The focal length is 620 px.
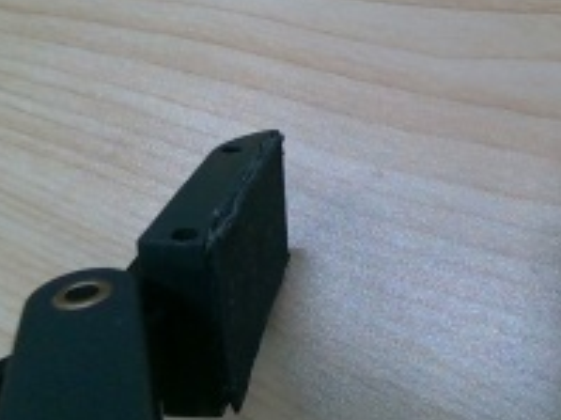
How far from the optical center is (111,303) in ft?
0.221

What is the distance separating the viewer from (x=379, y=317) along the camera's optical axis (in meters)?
0.102

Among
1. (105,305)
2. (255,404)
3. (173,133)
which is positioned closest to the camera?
(105,305)

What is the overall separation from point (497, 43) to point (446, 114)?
0.025m

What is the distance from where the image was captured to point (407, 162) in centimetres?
11.7

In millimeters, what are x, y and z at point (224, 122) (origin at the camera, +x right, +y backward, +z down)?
(-11, -129, -18)

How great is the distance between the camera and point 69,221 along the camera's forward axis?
0.121 m

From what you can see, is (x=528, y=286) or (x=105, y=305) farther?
(x=528, y=286)

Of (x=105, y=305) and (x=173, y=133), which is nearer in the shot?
(x=105, y=305)

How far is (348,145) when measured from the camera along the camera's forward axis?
4.76 inches

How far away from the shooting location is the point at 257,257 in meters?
0.082

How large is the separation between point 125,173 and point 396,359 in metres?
0.063

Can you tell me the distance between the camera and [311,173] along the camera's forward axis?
119 millimetres

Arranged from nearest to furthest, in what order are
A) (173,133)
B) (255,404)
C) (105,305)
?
(105,305) → (255,404) → (173,133)

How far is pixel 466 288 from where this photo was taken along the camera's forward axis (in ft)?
0.333

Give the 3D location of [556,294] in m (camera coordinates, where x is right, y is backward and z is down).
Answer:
(0.047, -0.098, 0.015)

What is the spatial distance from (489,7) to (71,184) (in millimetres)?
98

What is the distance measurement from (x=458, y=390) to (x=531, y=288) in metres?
0.022

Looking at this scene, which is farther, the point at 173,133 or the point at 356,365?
the point at 173,133

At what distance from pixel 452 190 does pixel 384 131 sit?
0.019 m

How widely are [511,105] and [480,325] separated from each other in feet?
0.160

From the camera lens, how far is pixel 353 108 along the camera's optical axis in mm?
126

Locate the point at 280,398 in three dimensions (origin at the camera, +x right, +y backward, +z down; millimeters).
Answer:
(1, -98, 29)
